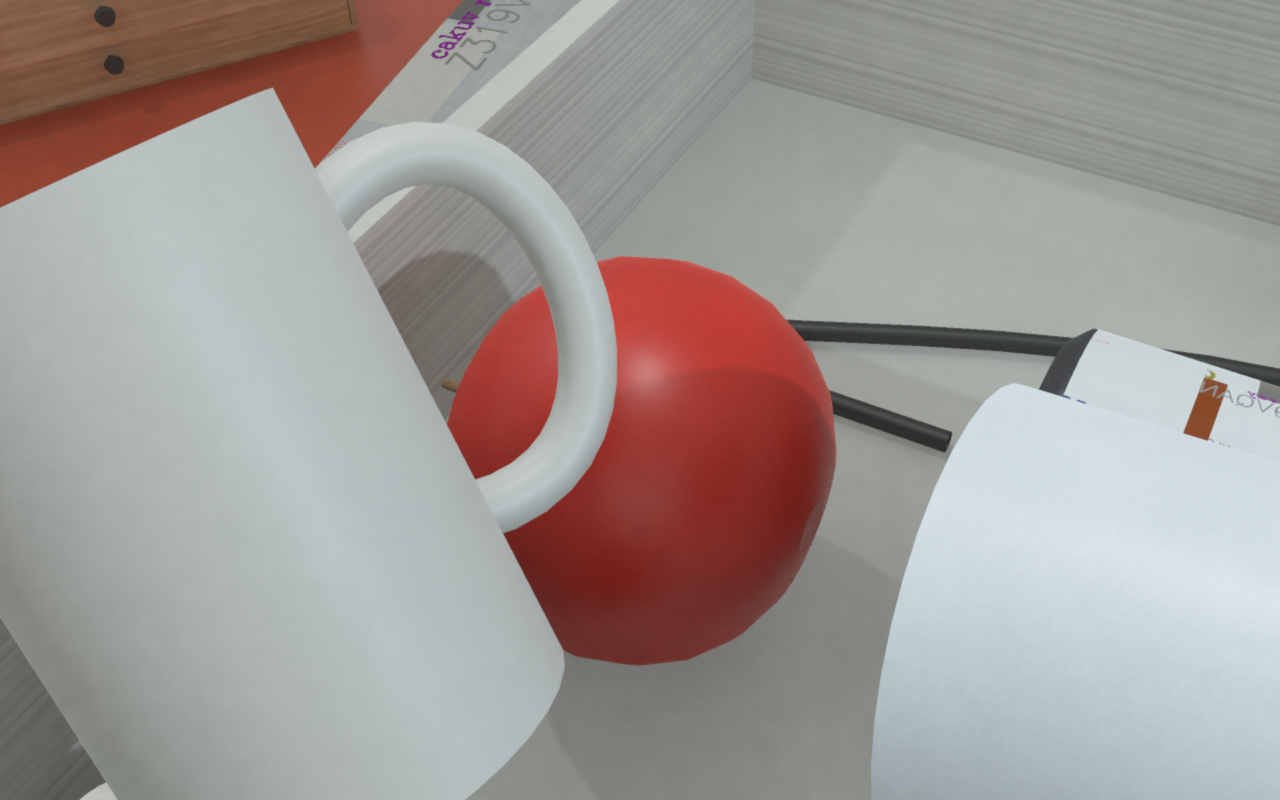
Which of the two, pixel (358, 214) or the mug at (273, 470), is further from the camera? Pixel (358, 214), I'd say.
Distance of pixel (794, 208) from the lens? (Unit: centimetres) It's 42.5 centimetres away.
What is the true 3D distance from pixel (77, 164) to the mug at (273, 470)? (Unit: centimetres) Straight line: 195.9 centimetres.
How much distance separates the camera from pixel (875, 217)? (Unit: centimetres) The depth is 42.1 centimetres.
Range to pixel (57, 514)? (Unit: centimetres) 17.7 centimetres or so.
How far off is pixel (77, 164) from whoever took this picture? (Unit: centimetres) 196.7 centimetres from the camera.
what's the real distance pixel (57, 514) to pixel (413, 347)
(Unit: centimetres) I get 16.2 centimetres.
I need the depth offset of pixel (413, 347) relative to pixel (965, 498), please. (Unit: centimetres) The gap is 14.2 centimetres.
